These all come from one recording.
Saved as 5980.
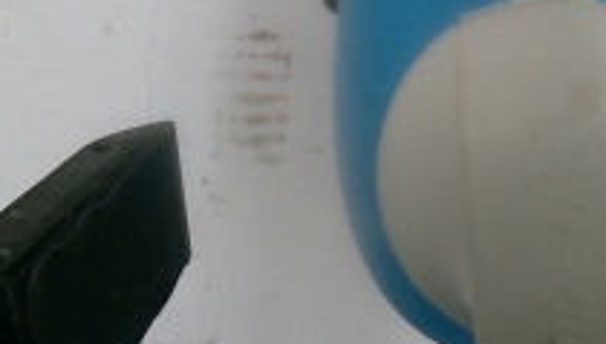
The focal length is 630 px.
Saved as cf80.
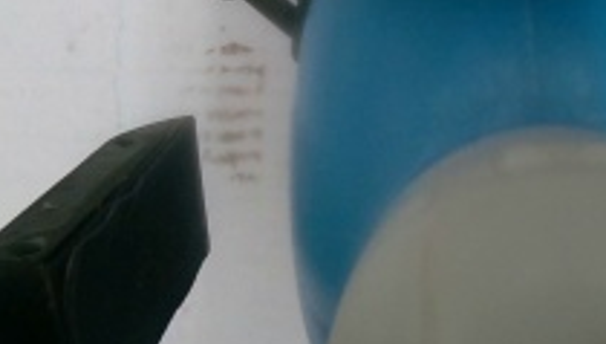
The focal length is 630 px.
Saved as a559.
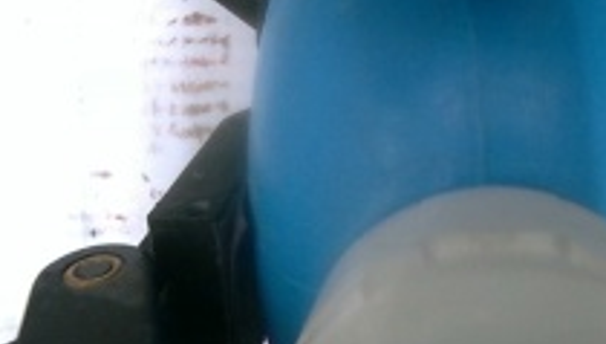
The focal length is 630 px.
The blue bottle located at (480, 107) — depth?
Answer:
6.3 centimeters
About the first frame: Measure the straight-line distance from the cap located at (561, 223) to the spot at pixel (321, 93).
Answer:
29.4 centimeters
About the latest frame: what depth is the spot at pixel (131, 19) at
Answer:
32.2 centimeters
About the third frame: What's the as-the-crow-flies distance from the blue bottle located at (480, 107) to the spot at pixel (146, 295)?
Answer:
4.0 centimeters
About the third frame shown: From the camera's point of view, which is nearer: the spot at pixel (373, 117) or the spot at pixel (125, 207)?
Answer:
The spot at pixel (373, 117)
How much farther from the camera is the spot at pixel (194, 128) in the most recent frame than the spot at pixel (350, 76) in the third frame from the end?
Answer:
25.1 centimeters
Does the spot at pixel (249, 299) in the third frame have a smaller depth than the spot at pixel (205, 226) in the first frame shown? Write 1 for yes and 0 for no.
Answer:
1
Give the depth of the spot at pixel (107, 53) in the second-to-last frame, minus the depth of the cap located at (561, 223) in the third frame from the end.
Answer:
29.5 centimeters
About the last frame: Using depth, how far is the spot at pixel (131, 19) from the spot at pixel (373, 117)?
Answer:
28.0 centimeters
